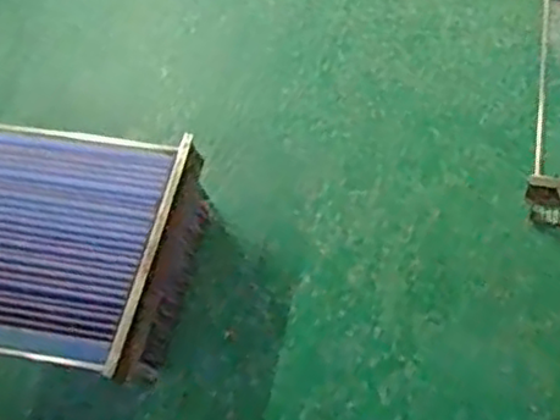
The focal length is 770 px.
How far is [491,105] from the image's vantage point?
1608mm

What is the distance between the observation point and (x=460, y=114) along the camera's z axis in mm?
1619

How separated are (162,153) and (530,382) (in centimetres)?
79.6

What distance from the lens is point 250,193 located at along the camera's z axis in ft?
5.365

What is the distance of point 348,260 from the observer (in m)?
1.528

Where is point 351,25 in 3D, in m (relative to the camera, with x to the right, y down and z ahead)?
(0.172, -0.436, 1.773)

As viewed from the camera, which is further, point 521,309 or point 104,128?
point 104,128

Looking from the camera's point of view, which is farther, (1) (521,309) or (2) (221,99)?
(2) (221,99)

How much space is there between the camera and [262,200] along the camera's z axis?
162.2 centimetres

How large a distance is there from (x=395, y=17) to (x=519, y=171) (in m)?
0.487

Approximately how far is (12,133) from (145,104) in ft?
1.132

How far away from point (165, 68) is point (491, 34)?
2.488 feet

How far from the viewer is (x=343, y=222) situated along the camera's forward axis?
156.4cm

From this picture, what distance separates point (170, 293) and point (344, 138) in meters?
0.472

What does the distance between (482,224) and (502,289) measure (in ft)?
0.456

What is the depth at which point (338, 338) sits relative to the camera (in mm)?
1476

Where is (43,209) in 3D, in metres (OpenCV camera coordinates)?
(-0.430, -0.008, 1.510)

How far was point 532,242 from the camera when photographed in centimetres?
146.6

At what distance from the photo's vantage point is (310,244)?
155.6 cm

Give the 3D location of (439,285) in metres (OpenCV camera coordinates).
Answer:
(0.309, 0.141, 1.475)
